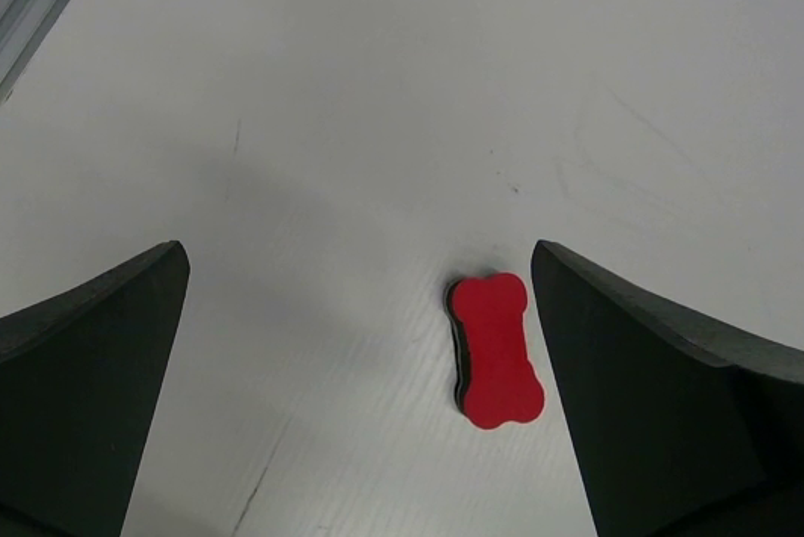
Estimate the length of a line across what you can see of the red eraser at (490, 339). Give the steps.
Real span: about 6.9 cm
Endpoints: (480, 279), (504, 422)
Span in the image = sqrt((504 - 480)^2 + (422 - 279)^2) = 145 px
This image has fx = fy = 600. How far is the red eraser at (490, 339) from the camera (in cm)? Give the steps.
Distance = focal length * real span / span in the image = 600 * 6.9 / 145 = 28.6 cm
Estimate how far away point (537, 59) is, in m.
0.333
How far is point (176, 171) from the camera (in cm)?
30.9
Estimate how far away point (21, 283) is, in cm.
29.4
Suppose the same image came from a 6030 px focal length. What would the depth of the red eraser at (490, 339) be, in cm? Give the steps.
Distance = focal length * real span / span in the image = 6030 * 6.9 / 145 = 286.9 cm
